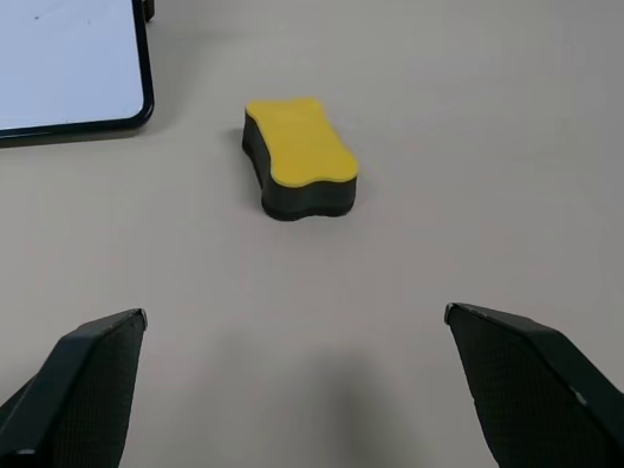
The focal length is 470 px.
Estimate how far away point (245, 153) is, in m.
0.216
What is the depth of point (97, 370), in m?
0.074
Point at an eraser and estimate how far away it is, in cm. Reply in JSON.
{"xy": [305, 168], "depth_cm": 17.9}
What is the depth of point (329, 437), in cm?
12.5
